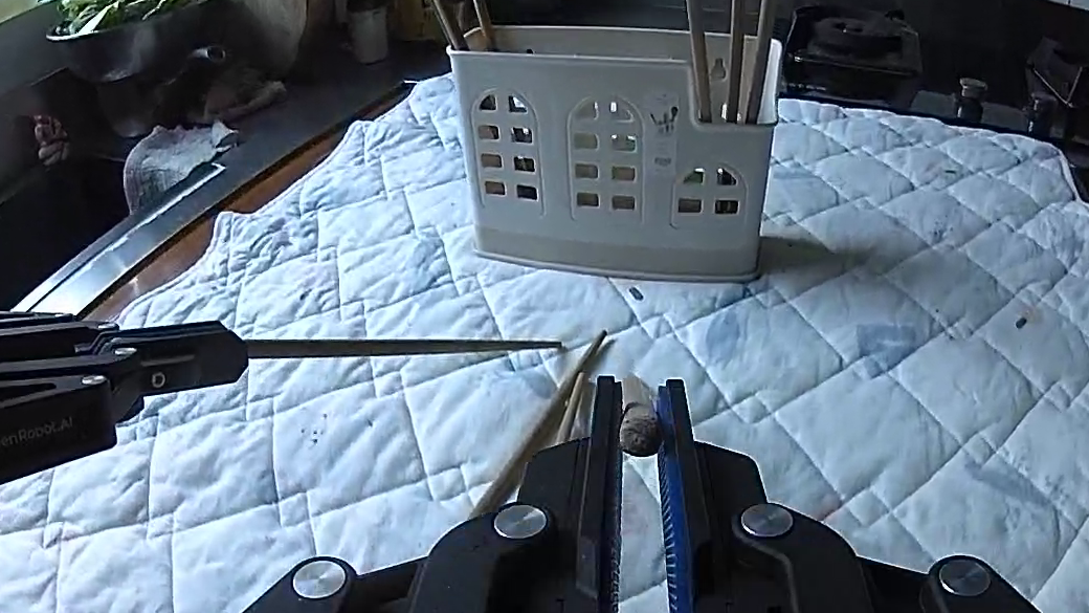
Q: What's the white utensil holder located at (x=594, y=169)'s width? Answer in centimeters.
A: Around 18.4 cm, I'd say.
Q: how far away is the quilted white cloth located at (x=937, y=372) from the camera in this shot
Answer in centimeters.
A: Close to 32.9 cm.
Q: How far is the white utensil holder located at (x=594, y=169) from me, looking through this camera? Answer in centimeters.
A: Looks like 37.5 cm.
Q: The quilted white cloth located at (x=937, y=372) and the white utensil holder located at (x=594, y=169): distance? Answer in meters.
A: About 0.230 m, straight-line.
